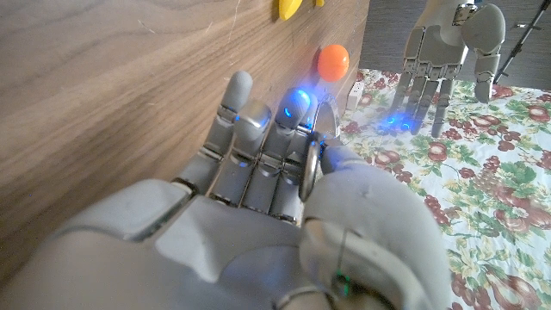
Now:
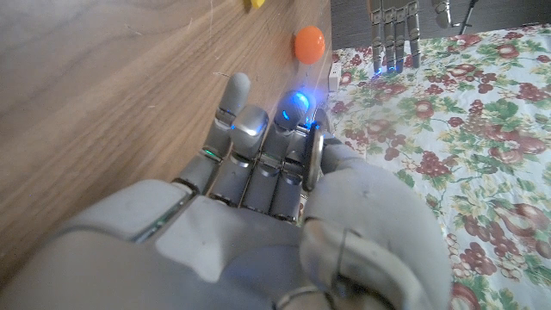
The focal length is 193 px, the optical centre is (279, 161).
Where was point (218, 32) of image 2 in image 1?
[237, 38]
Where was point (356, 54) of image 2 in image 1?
[382, 78]
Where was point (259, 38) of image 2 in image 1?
[281, 48]
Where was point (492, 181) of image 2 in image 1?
[491, 245]
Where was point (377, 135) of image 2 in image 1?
[384, 166]
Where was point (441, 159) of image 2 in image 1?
[443, 208]
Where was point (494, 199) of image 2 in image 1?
[488, 264]
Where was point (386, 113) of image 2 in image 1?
[397, 145]
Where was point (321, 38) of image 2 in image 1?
[346, 59]
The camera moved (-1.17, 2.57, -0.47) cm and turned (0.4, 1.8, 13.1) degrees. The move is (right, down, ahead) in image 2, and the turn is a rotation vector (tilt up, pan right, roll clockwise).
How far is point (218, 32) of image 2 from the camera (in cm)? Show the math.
Match in image 1: (237, 38)
Lens distortion: small, but non-square pixels can throw off triangulation
Depth by eye ~ 23.0 cm
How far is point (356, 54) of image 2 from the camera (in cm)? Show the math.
Match in image 1: (382, 78)
Lens distortion: small, but non-square pixels can throw off triangulation
Depth by eye ~ 104.2 cm
